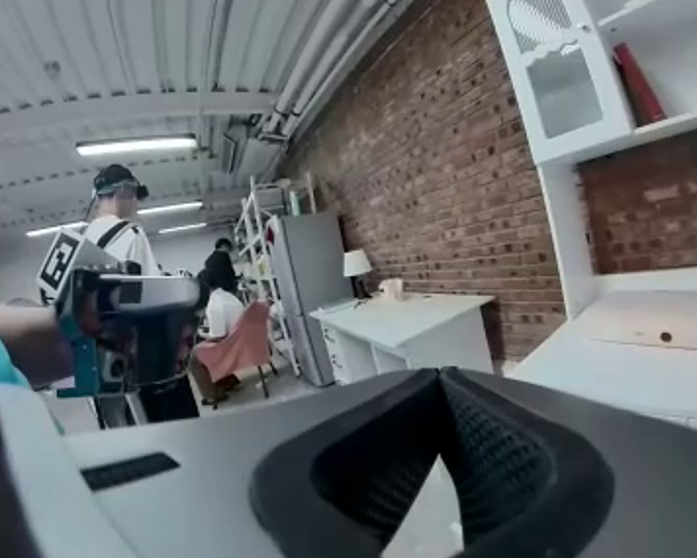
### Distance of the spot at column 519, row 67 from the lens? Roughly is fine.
633mm

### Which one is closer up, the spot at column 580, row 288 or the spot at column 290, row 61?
the spot at column 580, row 288

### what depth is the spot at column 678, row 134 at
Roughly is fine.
449mm

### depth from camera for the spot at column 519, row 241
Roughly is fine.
1149mm

